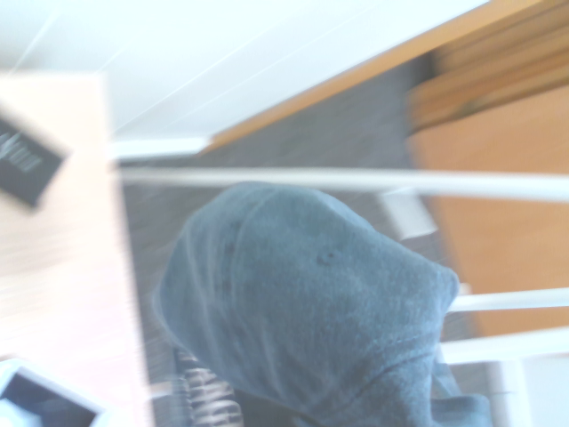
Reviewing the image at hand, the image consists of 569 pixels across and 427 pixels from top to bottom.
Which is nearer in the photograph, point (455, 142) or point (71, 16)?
point (71, 16)

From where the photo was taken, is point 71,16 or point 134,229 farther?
point 134,229

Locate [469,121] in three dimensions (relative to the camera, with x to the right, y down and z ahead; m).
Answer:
(0.605, -0.289, 1.784)

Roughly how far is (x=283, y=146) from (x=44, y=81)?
1181 mm

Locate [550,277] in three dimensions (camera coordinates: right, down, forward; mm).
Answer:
(794, 203, 1631)

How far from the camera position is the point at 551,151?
5.195ft

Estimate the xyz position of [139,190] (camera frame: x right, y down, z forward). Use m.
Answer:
(-0.358, -0.045, 1.320)

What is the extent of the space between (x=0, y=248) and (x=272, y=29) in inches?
20.80

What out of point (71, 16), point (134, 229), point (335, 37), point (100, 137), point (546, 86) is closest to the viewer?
point (100, 137)

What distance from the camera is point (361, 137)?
1884 mm

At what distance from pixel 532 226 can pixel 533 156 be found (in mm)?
213

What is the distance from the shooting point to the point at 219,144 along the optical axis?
1514mm

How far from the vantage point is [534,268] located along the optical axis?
1.666 m

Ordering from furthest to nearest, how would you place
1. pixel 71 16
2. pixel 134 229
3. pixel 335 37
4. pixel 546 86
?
pixel 546 86
pixel 134 229
pixel 335 37
pixel 71 16

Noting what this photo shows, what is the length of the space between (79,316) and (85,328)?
0.044 feet

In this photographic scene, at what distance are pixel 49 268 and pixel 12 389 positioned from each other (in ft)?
0.347

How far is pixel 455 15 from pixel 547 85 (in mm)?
917

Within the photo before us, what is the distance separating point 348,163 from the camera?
1.834 m

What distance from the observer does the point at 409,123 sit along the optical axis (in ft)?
6.702

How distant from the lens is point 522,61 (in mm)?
1659

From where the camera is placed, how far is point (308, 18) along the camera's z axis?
81.8 centimetres

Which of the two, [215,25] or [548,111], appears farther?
[548,111]

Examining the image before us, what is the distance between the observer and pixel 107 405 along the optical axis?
1.695 feet
